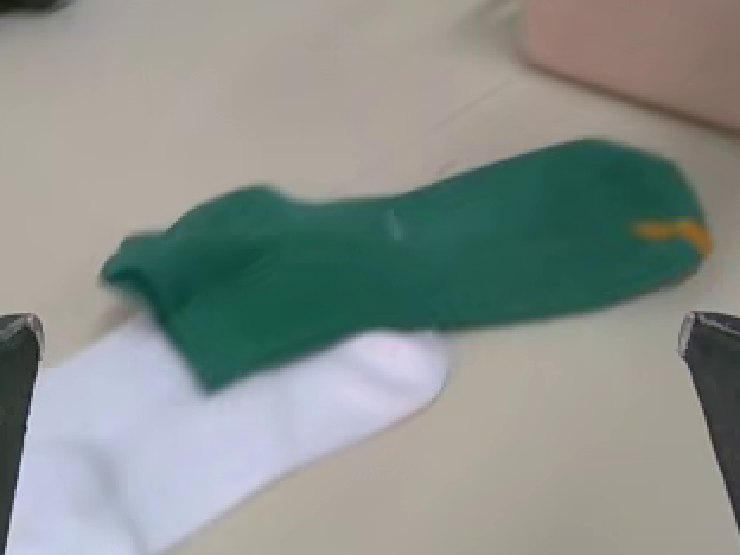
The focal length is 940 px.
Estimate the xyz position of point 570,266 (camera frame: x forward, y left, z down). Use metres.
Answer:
(0.329, -0.067, -0.004)

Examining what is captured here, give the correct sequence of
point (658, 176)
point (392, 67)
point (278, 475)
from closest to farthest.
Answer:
point (278, 475) → point (658, 176) → point (392, 67)

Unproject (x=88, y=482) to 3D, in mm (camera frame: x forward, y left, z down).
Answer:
(248, 75, 55)

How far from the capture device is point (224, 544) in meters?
0.245

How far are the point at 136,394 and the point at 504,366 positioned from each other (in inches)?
4.44

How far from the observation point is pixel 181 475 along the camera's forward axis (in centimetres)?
25.9

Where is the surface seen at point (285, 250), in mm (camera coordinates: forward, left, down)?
(317, 29, -9)

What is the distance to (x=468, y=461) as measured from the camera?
268mm

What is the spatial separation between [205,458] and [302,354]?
0.048 metres

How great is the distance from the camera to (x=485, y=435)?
0.275 meters

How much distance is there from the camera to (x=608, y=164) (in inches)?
14.58

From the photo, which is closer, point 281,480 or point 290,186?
point 281,480

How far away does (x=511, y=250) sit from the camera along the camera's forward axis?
0.336m

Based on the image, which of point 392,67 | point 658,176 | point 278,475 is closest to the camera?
point 278,475

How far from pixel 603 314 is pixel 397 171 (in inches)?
4.32

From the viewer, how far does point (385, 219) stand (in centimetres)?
34.6

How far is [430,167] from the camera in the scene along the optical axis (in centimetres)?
39.3

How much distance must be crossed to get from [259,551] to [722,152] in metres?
0.264

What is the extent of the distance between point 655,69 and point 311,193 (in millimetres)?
160

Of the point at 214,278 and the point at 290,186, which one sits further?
the point at 290,186

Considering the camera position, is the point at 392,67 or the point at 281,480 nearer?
the point at 281,480

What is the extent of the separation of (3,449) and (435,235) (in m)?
0.261

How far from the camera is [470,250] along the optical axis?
0.335 m
